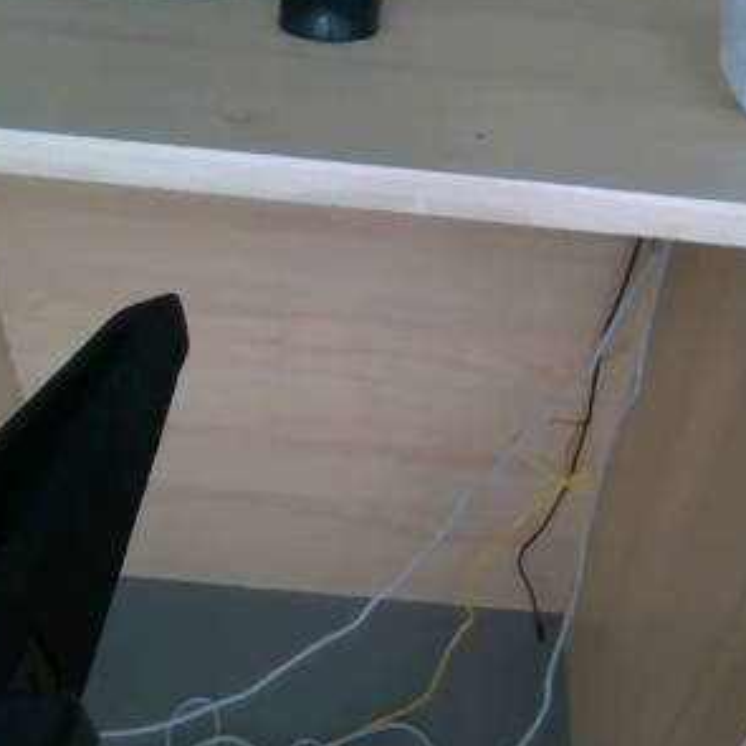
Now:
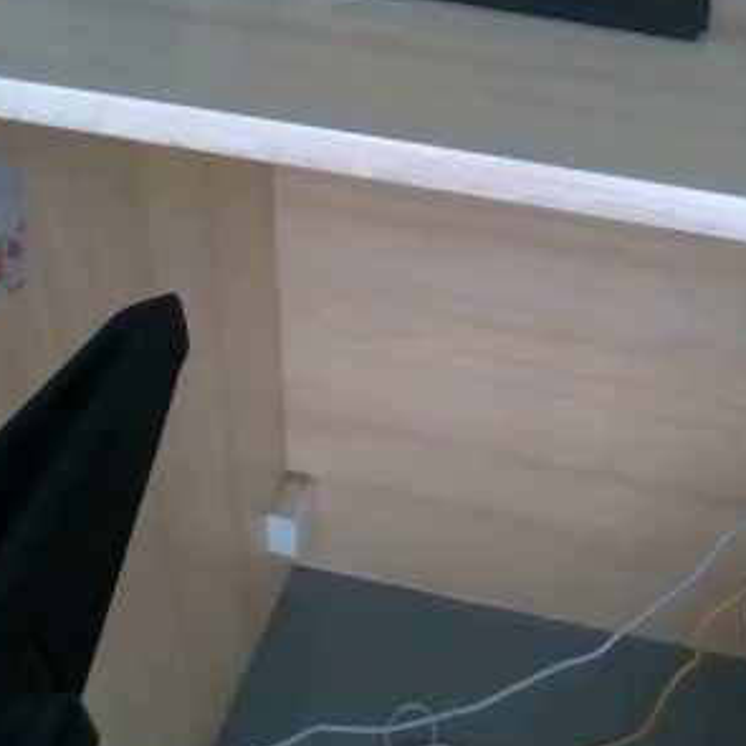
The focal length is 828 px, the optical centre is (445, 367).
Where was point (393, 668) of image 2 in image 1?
[175, 661]
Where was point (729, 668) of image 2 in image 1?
[507, 622]
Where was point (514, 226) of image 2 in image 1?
[214, 201]
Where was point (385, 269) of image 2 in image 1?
[95, 254]
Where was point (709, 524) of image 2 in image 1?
[470, 486]
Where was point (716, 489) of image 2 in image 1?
[469, 450]
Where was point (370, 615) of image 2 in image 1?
[154, 610]
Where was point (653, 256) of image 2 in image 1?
[356, 222]
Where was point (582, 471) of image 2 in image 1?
[338, 444]
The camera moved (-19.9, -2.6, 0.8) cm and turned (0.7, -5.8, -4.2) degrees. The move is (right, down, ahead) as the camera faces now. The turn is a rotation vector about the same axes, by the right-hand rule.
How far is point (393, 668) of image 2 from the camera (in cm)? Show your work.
Same point in image 1: (175, 661)
Lens distortion: small
Corrected for the turn = (175, 661) rotated by (-0.7, 5.8, 4.2) degrees = (244, 647)
Shift in x = 244 - 393 = -149 px
Pixels from centre = 244 - 445 = -201 px
Depth = (focal length * move right - pixels from centre * move ahead) / shift = (828 * (-19.9) - (-201) * 0.8) / (-149) = (-16477.2 - (-160.8)) / (-149) = -16316.4 / (-149) = 109.5 cm
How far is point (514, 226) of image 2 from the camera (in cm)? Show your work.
Same point in image 1: (214, 201)
Lens distortion: small
Corrected for the turn = (214, 201) rotated by (-0.7, 5.8, 4.2) degrees = (315, 202)
Shift in x = 315 - 514 = -199 px
Pixels from centre = 315 - 445 = -130 px
Depth = (focal length * move right - pixels from centre * move ahead) / shift = (828 * (-19.9) - (-130) * 0.8) / (-199) = (-16477.2 - (-104)) / (-199) = -16373.2 / (-199) = 82.3 cm
